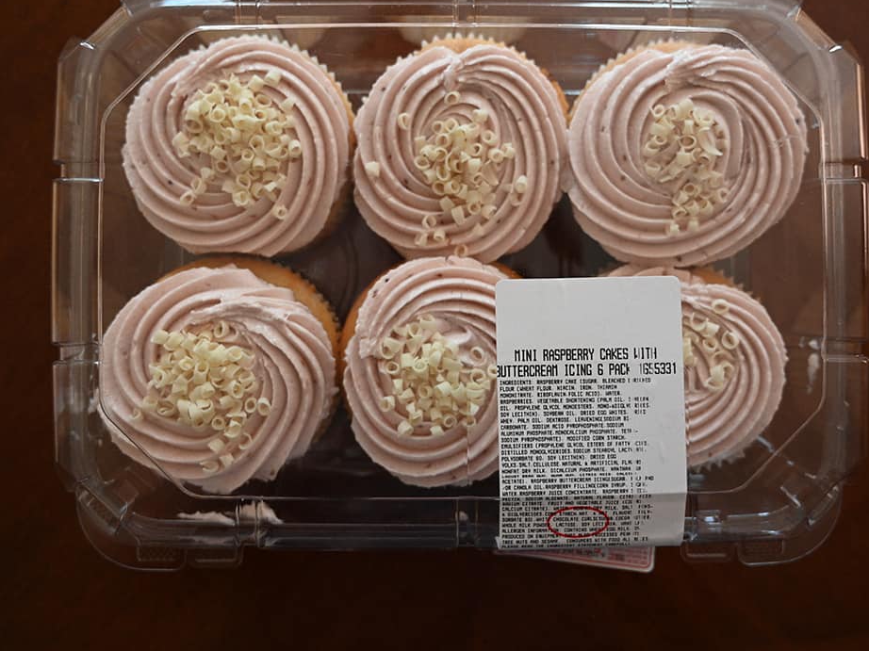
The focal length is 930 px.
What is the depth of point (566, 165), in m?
0.357
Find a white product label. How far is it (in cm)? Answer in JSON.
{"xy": [590, 413], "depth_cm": 33.3}
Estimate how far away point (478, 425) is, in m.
0.339
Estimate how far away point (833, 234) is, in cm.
35.4
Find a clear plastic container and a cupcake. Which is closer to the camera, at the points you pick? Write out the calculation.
Clear plastic container: pixel (346, 260), depth ≈ 38.5 cm
Cupcake: pixel (684, 153), depth ≈ 34.3 cm
Depths: 34.3 < 38.5
Closer to the camera: cupcake
